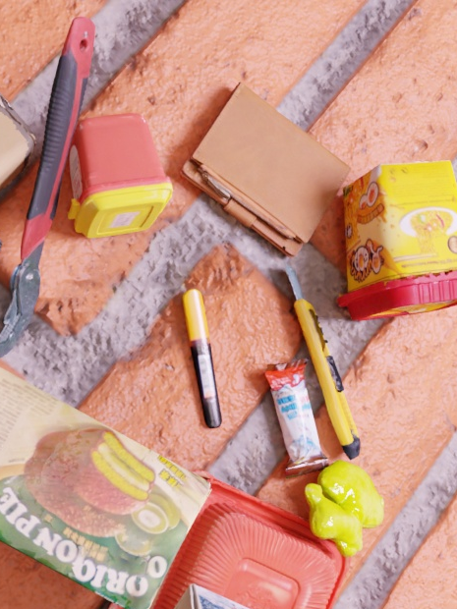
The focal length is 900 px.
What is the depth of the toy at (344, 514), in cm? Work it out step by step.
Edges: (320, 473), (381, 523)
Real size across the view ≈ 7.0 cm
Apparent size = sqrt((381 - 320)^2 + (523 - 473)^2) = 79 px
Depth = focal length * real size / apparent size = 900 * 7.0 / 79 = 79.7 cm
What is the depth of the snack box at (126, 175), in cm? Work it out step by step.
Edges: (120, 114), (119, 235)
Real size across the view ≈ 9.9 cm
Apparent size = sqrt((120 - 119)^2 + (235 - 114)^2) = 121 px
Depth = focal length * real size / apparent size = 900 * 9.9 / 121 = 73.6 cm
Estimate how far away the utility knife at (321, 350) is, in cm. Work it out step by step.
Edges: (290, 267), (353, 459)
Real size across the view ≈ 18.3 cm
Apparent size = sqrt((353 - 290)^2 + (459 - 267)^2) = 202 px
Depth = focal length * real size / apparent size = 900 * 18.3 / 202 = 81.5 cm
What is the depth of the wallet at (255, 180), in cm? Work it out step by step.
Edges: (209, 127), (322, 216)
Real size across the view ≈ 12.9 cm
Apparent size = sqrt((322 - 209)^2 + (216 - 127)^2) = 144 px
Depth = focal length * real size / apparent size = 900 * 12.9 / 144 = 80.6 cm
